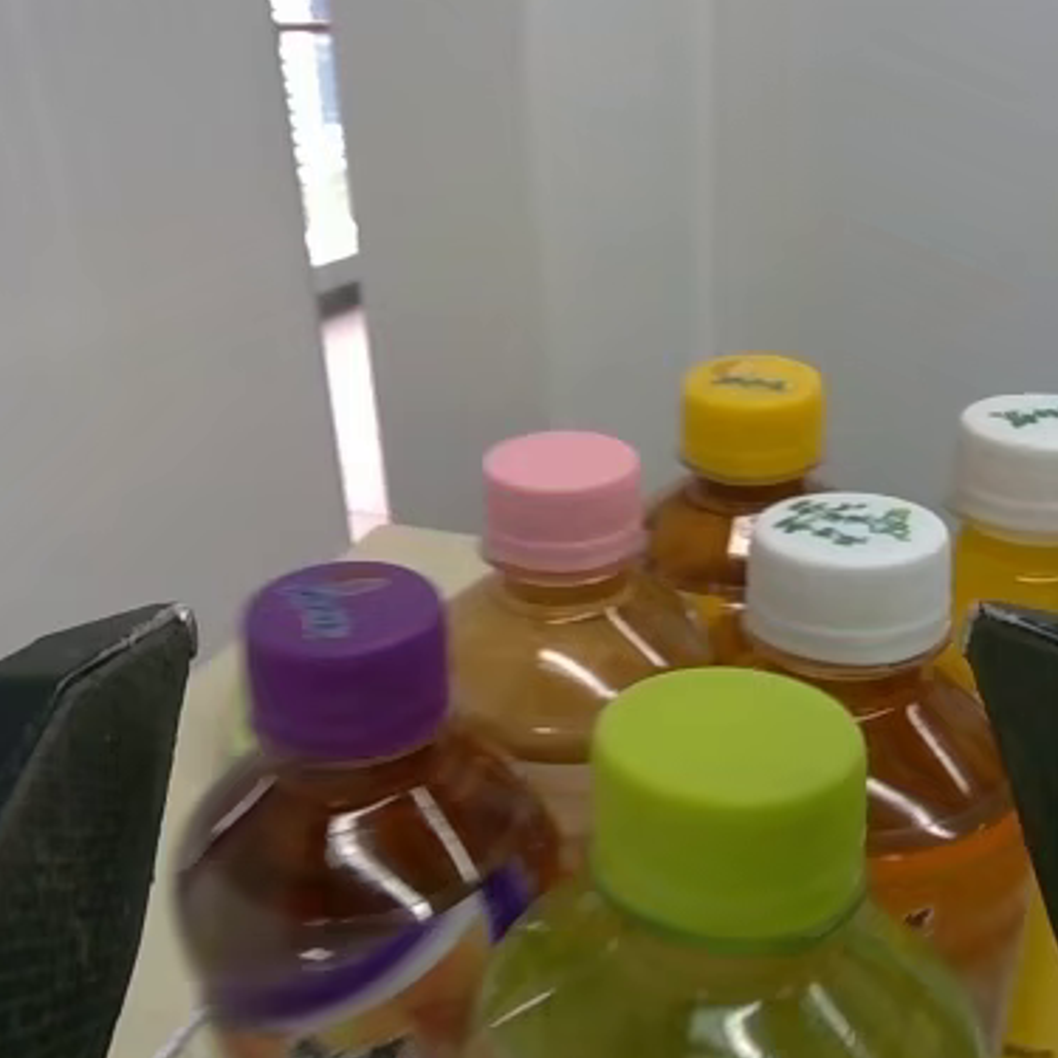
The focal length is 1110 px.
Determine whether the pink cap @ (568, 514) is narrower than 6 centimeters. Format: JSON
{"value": true}

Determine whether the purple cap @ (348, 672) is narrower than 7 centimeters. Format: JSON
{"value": true}

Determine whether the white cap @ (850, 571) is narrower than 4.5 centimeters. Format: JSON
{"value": true}

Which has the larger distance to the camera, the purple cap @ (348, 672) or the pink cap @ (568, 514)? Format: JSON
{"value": "pink cap"}

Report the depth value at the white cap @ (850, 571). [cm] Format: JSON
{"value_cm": 17.2}

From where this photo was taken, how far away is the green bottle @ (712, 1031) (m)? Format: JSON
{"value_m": 0.117}

